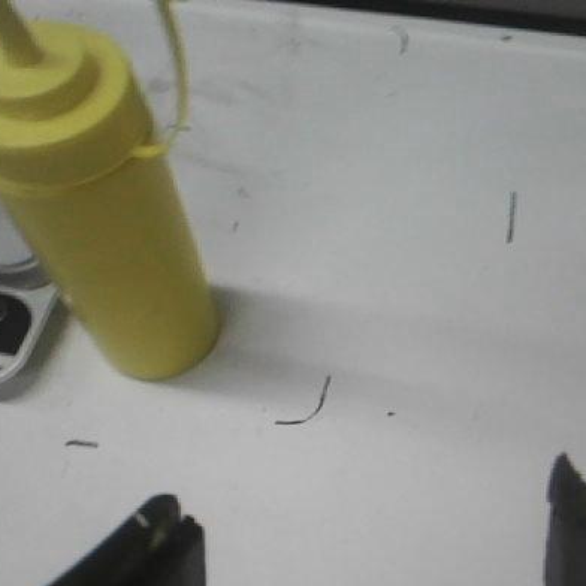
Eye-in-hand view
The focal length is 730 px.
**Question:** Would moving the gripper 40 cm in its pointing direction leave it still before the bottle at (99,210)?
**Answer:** No.

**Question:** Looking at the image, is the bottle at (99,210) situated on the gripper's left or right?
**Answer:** left

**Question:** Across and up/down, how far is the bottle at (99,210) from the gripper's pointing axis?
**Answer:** 9.3 cm left / 2.3 cm up.

